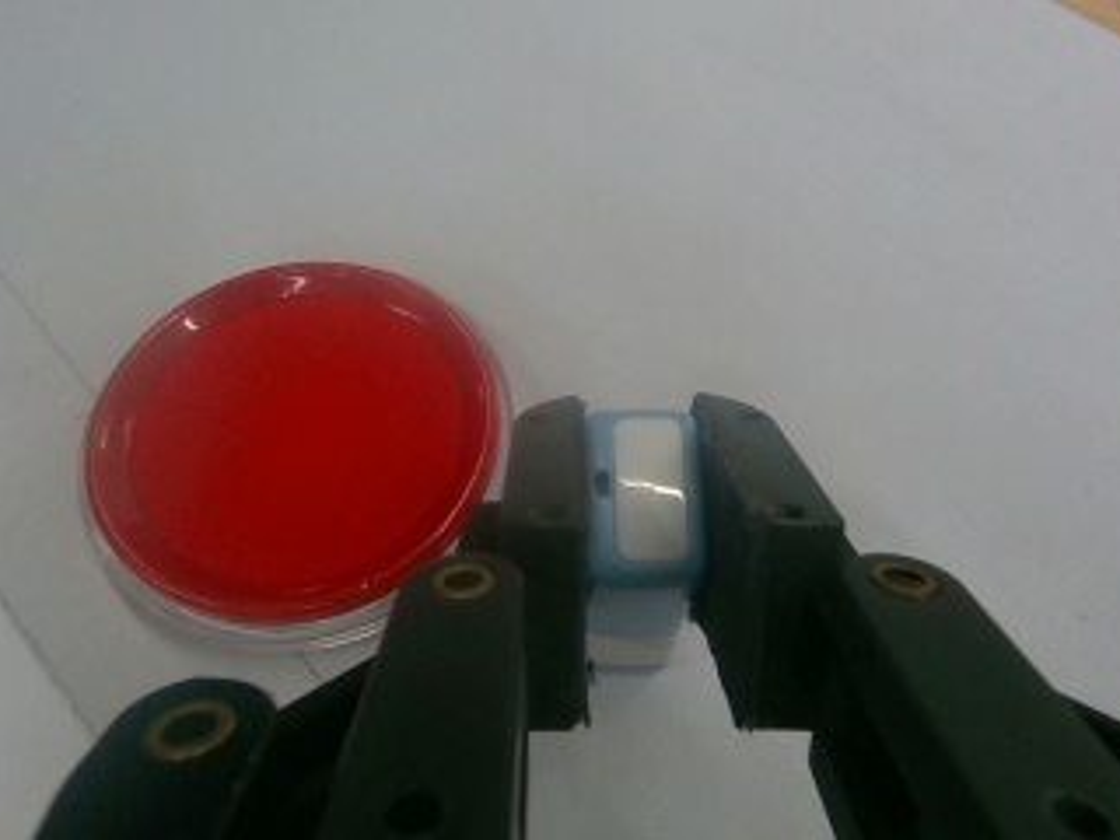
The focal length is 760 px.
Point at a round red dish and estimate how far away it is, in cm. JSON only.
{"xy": [295, 432], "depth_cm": 14.4}
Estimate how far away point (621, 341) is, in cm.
17.3
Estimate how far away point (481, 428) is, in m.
0.144
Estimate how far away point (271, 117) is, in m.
0.203
